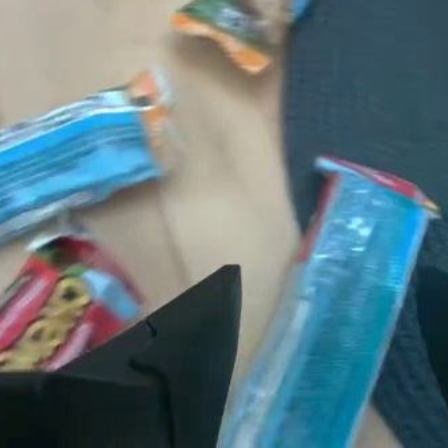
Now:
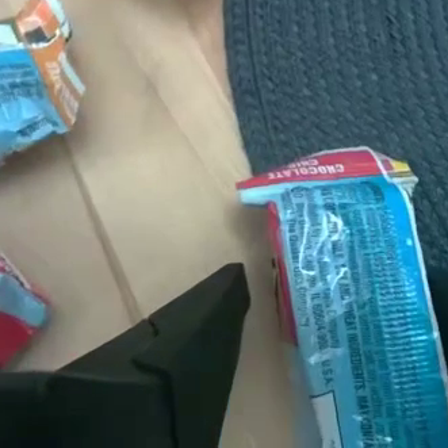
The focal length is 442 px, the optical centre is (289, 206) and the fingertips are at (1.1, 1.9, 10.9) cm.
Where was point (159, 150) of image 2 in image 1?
[225, 195]
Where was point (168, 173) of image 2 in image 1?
[231, 213]
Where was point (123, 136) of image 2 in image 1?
[200, 181]
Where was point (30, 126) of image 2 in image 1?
[137, 169]
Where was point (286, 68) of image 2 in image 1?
[326, 141]
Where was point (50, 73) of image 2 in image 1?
[151, 130]
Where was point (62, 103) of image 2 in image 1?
[162, 154]
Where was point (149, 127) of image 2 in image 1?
[220, 177]
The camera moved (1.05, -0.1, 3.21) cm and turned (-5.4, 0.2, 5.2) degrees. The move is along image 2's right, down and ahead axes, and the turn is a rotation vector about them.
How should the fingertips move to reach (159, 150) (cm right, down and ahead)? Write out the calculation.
Same point in image 1: (225, 195)
Lens distortion: small
With the camera's turn undone = (225, 195) rotated by (5.4, -0.2, -5.2) degrees = (220, 159)
Shift in x = 220 - 159 = 61 px
Pixels from centre = 220 - 289 = -69 px
Depth = (focal length * move right - pixels from centre * move ahead) / shift = (442 * 1.05 - (-69) * 3.21) / 61 = (464.1 - (-221.49)) / 61 = 685.59 / 61 = 11.2 cm
Right of the camera = (x - centre x) * depth / focal length = (159 - 289) * 11.2 / 442 = -3.3 cm
Down from the camera = (y - centre y) * depth / focal length = (150 - 206) * 11.2 / 442 = -1.4 cm
Offset = (right, down, depth) - fingertips = (-3.3, -1.4, 11.2) - (1.1, 1.9, 10.9) = (-4.4, -3.3, 0.3) cm
Is that point where the fingertips would close? no
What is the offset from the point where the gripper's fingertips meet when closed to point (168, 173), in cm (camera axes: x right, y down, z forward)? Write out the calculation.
Same point in image 1: (231, 213)
Lens distortion: small
With the camera's turn undone = (231, 213) rotated by (5.4, -0.2, -5.2) degrees = (228, 177)
Shift in x = 228 - 168 = 60 px
Pixels from centre = 228 - 289 = -61 px
Depth = (focal length * move right - pixels from centre * move ahead) / shift = (442 * 1.05 - (-61) * 3.21) / 60 = (464.1 - (-195.81)) / 60 = 659.91 / 60 = 11.0 cm
Right of the camera = (x - centre x) * depth / focal length = (168 - 289) * 11.0 / 442 = -3.0 cm
Down from the camera = (y - centre y) * depth / focal length = (173 - 206) * 11.0 / 442 = -0.8 cm
Offset = (right, down, depth) - fingertips = (-3.0, -0.8, 11.0) - (1.1, 1.9, 10.9) = (-4.1, -2.7, 0.1) cm
Is that point where the fingertips would close? no
